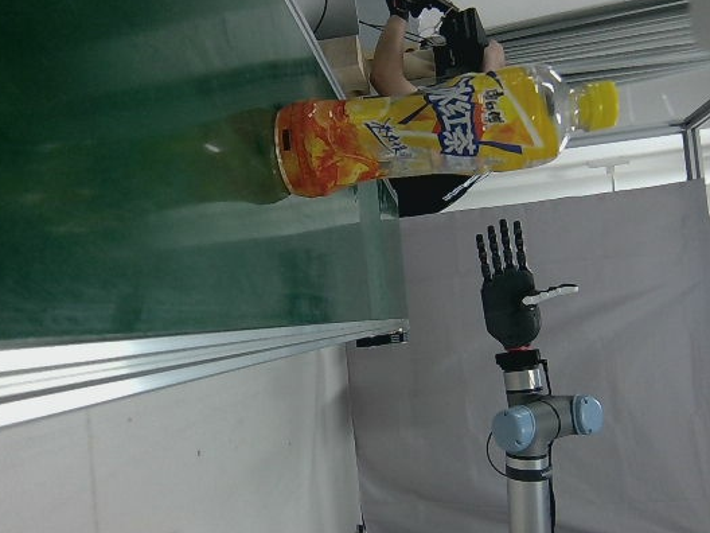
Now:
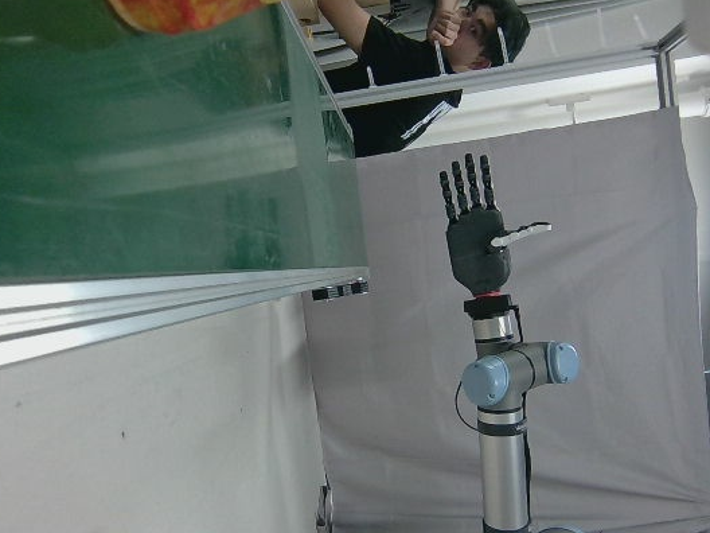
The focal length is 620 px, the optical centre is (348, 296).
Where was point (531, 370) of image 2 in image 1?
[557, 421]
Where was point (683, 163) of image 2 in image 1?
out of view
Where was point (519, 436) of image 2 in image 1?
[545, 482]
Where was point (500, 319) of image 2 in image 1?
[530, 372]
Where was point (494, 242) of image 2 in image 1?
[525, 301]
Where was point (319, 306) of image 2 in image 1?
[361, 353]
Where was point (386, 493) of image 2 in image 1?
out of view
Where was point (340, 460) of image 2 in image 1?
[376, 501]
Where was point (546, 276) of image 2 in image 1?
[577, 333]
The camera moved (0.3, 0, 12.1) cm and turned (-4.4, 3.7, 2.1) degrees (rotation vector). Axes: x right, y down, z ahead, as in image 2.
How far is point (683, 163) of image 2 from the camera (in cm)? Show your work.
Match in image 1: out of view, so can't triangulate
Depth: about 144.2 cm
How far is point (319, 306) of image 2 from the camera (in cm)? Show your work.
Match in image 1: (361, 353)
Lens distortion: small
Without the rotation = (361, 353) rotated by (4.4, -3.7, -2.1) degrees = (322, 305)
Parallax in x = 322 - 319 = 3 px, too small to triangulate
Depth: about 155.5 cm
